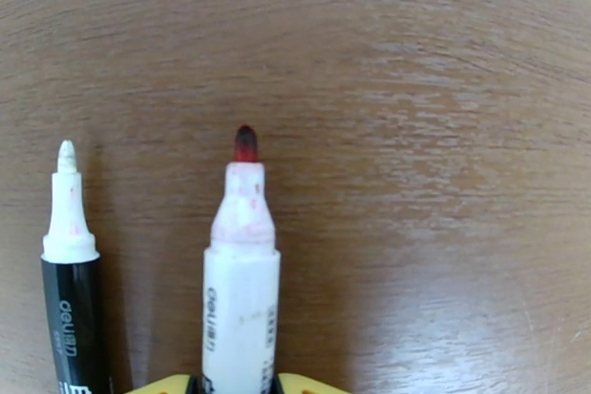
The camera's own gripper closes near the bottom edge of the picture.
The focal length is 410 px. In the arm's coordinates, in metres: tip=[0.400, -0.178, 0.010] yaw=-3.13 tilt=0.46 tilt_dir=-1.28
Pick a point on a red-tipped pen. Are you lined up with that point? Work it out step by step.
Red-tipped pen: pixel (242, 295)
Spot straight below the gripper: (249, 385)
Error right in the image: about -0.001 m
Error up in the image: about 0.028 m
Image right, in the arm's axes = (cos(yaw), sin(yaw)) = (cos(-3.13), sin(-3.13)) = (-1.000, -0.012)
Image up, in the arm's axes = (-sin(yaw), cos(yaw)) = (0.012, -1.000)
Move = error right * image right + error up * image up = -0.001 * (-1.000, -0.012) + 0.028 * (0.012, -1.000) = (0.001, -0.028) m
Target = tip + move = (0.400, -0.178) + (0.001, -0.028) = (0.401, -0.206) m
Length of the move = sqrt(0.001^2 + (-0.028)^2) = 0.028 m
Lined up (within 0.02 m)? 0.028 >= 0.02, so no
